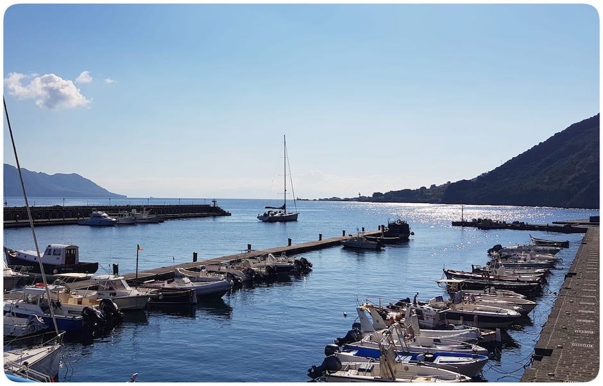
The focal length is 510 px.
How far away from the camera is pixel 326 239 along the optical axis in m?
79.8

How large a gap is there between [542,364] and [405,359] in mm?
5197

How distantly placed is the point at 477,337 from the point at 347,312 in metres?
10.5

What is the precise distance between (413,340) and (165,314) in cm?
1690

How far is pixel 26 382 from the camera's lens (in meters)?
11.3

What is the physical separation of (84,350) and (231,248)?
47147 millimetres

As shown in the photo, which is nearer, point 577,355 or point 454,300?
point 577,355

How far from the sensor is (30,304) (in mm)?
27625

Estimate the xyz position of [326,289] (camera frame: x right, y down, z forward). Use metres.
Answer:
(2.12, 8.10, 42.62)

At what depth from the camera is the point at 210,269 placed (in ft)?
142

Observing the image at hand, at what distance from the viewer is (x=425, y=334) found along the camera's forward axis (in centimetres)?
2434

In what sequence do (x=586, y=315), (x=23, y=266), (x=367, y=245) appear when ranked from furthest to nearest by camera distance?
1. (x=367, y=245)
2. (x=23, y=266)
3. (x=586, y=315)

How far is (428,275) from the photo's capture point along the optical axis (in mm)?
52562

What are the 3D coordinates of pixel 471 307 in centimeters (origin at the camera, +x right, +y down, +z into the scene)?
(1029, 693, 3094)

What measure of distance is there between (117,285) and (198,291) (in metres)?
6.17

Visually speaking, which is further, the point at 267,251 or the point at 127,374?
the point at 267,251

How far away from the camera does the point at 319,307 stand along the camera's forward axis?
35.4 meters

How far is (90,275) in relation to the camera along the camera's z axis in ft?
120

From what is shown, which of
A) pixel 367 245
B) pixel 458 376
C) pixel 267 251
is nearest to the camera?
pixel 458 376

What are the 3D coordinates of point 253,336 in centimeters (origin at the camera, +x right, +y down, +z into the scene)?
(-264, 784, 2784)

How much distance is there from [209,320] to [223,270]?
36.6 ft

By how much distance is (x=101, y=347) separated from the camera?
83.5 feet
